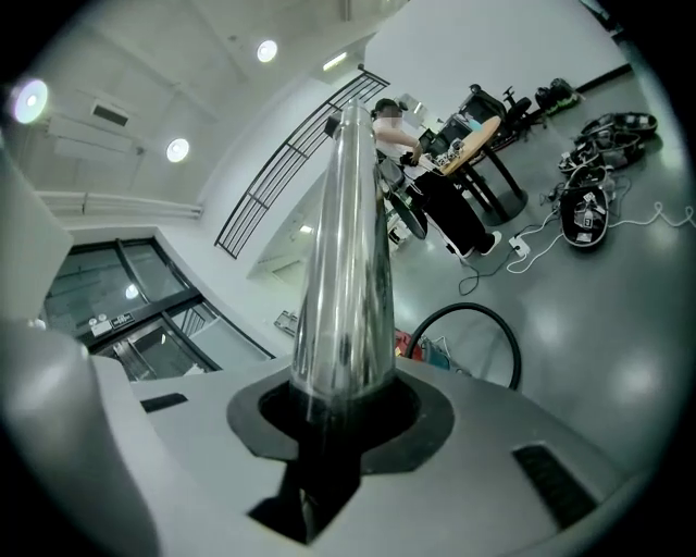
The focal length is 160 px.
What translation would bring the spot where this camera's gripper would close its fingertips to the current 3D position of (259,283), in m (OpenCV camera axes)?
(-2.230, 0.254, 3.988)

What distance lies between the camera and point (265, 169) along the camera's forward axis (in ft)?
11.299

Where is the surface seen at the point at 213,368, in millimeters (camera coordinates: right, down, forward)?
(-1923, 1432, 1853)

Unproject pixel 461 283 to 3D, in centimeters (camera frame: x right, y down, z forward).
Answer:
(105.2, 10.3, 127.8)

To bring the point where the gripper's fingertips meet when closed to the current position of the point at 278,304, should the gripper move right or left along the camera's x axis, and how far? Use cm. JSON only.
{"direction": "left", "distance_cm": 164.7}

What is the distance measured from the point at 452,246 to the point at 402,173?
3.004 ft

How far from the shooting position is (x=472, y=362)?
0.753 metres

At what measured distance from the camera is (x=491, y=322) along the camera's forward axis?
2.665ft

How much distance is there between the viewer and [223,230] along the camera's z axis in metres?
3.726

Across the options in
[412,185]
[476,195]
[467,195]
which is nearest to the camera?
[412,185]

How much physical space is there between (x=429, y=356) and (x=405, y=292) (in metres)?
1.430

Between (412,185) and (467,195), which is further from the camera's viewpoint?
(467,195)

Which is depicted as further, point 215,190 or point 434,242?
point 215,190

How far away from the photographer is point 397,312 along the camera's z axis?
1.903 m

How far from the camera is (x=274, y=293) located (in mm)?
4252

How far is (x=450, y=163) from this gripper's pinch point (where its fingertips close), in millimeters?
1645

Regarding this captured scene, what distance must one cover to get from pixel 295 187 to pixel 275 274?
2.864 m

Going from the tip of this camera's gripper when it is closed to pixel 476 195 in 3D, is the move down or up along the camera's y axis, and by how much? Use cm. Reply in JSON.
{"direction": "up", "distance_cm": 91.6}

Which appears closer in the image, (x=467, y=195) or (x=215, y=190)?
(x=467, y=195)

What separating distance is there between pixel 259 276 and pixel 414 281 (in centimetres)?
401.9

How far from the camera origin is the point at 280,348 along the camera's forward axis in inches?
113.17

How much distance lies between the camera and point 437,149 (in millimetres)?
1842

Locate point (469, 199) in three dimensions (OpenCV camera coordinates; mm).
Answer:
(1917, -1102, 2028)

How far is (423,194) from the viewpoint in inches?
46.74

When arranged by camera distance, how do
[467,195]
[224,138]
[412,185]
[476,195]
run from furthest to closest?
[224,138]
[467,195]
[476,195]
[412,185]

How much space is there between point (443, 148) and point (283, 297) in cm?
476.9

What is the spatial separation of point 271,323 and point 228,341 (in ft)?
3.075
